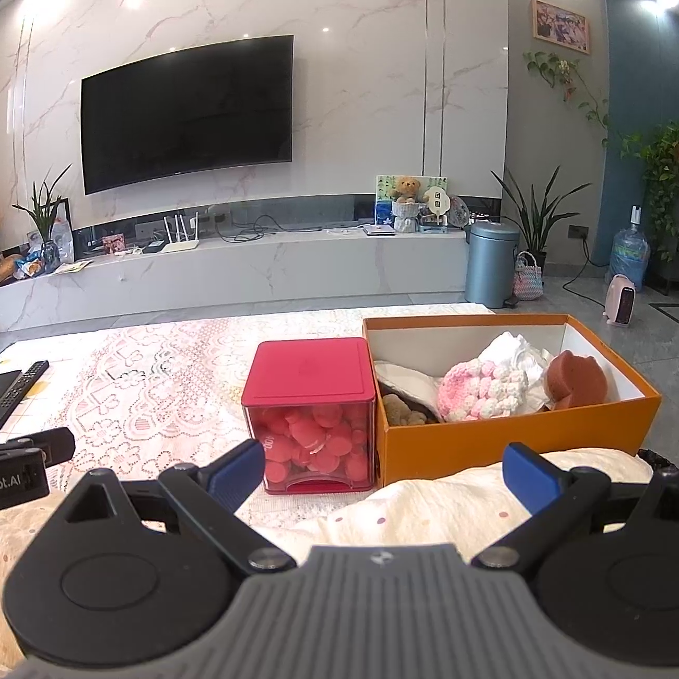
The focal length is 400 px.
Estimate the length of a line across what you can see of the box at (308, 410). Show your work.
Actual size ≈ 15.6 cm
Edges: (306, 339), (312, 492)
Size in pixels = √((312 - 306)² + (492 - 339)²) = 153 px
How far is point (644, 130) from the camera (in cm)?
195.0
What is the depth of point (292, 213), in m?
1.984
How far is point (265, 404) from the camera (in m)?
0.318
